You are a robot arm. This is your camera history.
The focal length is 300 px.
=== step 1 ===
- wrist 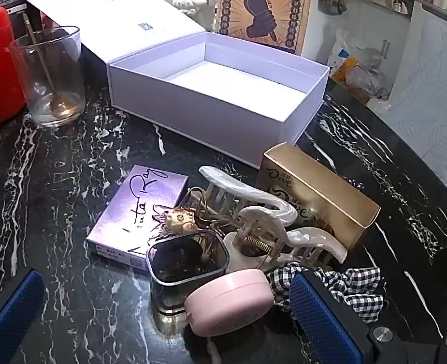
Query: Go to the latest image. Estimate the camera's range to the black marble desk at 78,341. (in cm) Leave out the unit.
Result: 14.8
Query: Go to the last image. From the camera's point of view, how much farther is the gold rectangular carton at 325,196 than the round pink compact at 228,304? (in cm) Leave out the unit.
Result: 7.1
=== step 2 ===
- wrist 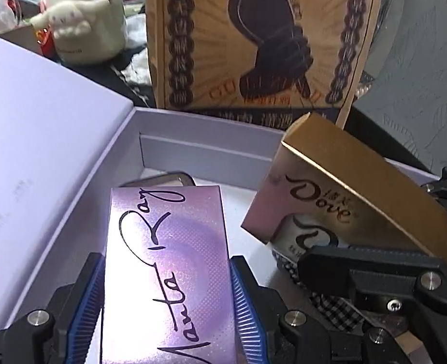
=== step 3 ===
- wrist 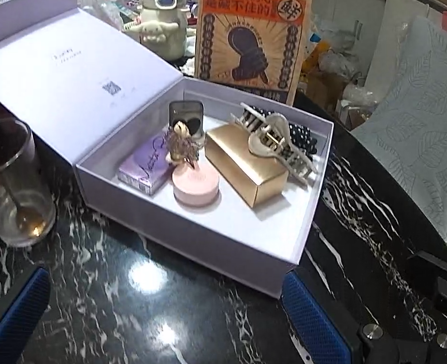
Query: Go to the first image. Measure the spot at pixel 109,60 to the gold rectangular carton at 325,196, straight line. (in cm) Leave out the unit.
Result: 28.6
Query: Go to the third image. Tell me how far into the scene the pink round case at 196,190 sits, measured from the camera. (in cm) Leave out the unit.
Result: 30.0
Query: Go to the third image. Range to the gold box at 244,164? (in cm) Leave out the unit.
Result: 31.1
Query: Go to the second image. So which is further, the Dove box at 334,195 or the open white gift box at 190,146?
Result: open white gift box
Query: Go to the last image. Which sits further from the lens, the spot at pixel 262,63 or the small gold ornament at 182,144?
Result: spot at pixel 262,63
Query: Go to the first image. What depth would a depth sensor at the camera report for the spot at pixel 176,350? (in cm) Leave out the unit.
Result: 15.8
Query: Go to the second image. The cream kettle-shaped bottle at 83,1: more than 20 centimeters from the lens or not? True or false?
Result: True
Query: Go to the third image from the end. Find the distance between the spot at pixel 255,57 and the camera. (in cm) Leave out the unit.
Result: 45.2
